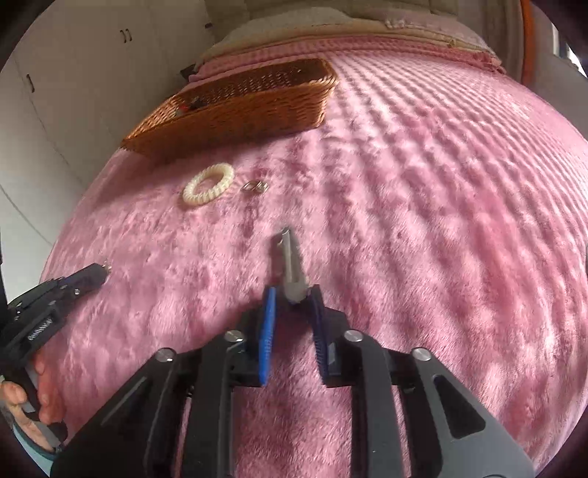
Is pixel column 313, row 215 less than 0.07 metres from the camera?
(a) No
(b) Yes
a
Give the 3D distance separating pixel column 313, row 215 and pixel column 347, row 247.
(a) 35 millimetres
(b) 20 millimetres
a
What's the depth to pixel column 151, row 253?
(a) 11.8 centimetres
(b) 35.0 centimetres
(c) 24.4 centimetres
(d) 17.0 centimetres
d
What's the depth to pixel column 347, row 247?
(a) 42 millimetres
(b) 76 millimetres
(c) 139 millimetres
c
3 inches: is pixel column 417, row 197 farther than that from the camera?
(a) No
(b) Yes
b
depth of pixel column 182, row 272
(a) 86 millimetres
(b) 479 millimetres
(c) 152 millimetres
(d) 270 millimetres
c
